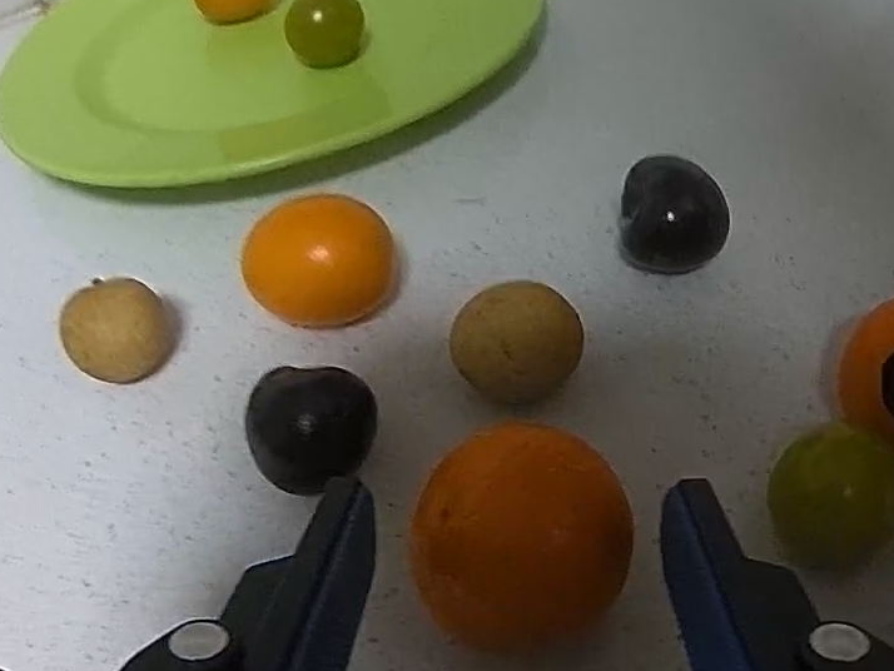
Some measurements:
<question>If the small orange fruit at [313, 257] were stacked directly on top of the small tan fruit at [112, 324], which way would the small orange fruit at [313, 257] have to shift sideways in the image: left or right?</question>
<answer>left</answer>
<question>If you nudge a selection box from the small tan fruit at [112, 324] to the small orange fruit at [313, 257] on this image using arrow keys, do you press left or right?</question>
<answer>right</answer>
